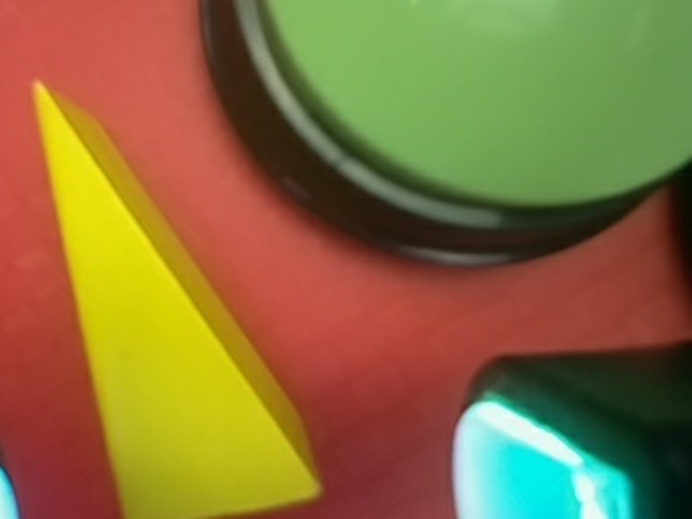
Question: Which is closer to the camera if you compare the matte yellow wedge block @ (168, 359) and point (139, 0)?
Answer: matte yellow wedge block @ (168, 359)

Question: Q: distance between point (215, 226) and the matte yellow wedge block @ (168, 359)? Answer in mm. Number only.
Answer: 34

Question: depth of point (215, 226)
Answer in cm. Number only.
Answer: 10.2

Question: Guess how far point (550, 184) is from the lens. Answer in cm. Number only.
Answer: 7.9

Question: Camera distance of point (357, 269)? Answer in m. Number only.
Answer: 0.106

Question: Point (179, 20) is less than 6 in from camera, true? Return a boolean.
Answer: true

